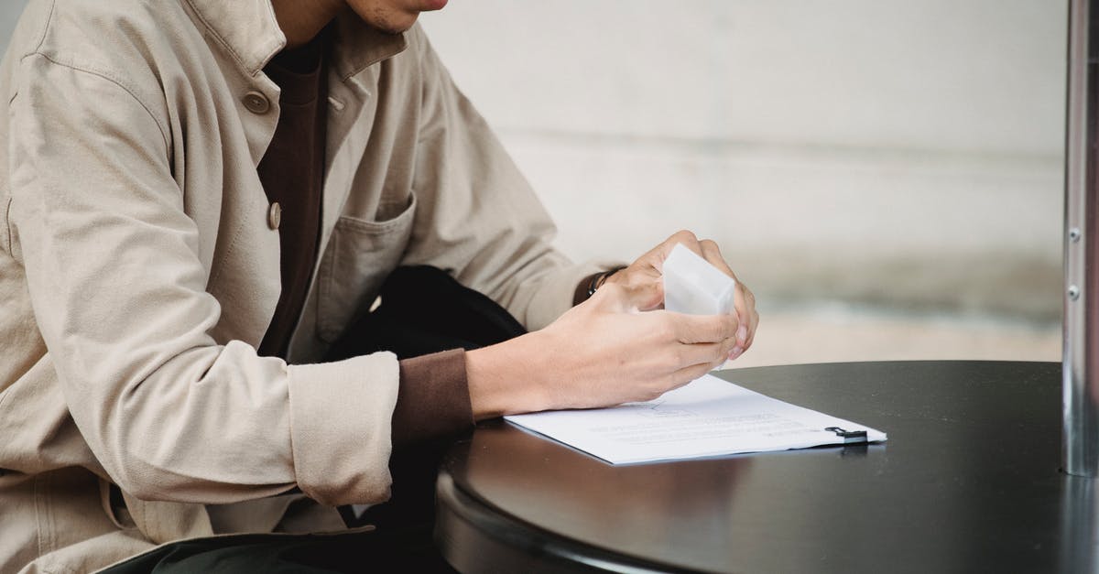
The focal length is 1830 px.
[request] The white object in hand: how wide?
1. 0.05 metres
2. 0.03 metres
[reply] 1
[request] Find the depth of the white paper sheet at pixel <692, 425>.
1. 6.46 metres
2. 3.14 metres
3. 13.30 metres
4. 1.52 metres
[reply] 4
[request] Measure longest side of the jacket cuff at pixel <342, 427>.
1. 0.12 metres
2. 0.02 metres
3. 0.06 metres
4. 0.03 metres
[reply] 1
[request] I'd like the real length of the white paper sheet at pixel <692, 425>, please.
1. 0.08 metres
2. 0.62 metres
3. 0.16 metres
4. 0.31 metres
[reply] 4
